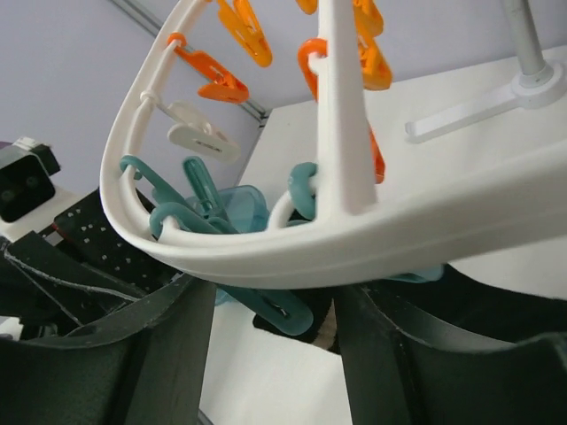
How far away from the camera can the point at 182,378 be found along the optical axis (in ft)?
0.313

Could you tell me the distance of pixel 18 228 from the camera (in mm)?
246

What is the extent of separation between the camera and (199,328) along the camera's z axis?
0.114 meters

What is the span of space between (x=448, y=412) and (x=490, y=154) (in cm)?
50.4

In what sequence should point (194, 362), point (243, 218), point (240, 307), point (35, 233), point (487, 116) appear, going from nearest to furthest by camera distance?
point (194, 362)
point (35, 233)
point (487, 116)
point (240, 307)
point (243, 218)

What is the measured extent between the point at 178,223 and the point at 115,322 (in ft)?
0.155

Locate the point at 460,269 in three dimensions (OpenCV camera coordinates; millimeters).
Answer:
(223, 68, 435)

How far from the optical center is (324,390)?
1.597ft

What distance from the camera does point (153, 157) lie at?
85.2 centimetres

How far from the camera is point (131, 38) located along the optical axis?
783 mm

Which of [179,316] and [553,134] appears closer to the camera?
[179,316]

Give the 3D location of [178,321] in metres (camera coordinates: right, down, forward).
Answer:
(-0.027, 0.028, 0.090)

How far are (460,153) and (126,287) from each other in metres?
0.478

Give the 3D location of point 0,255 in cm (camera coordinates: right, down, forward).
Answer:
(-21.1, 3.0, 25.6)

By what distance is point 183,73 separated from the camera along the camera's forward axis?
2.856 ft

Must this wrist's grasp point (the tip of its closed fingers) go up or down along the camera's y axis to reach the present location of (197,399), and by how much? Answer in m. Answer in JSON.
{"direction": "down", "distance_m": 0.040}

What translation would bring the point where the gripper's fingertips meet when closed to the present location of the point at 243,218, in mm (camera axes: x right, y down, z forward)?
(-89, -14, 657)

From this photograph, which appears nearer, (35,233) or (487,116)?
(35,233)

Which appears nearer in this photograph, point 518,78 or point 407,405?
point 407,405

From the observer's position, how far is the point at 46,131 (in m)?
0.703

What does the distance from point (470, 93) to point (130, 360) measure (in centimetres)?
61.1

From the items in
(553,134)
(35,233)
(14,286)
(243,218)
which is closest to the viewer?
(35,233)

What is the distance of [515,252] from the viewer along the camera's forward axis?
1.314ft

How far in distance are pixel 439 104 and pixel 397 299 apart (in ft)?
1.844

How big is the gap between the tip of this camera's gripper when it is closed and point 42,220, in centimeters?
20.3

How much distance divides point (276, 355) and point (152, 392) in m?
0.534

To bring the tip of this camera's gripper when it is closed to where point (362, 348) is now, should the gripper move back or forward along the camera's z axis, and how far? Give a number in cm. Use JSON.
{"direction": "back", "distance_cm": 5.4}
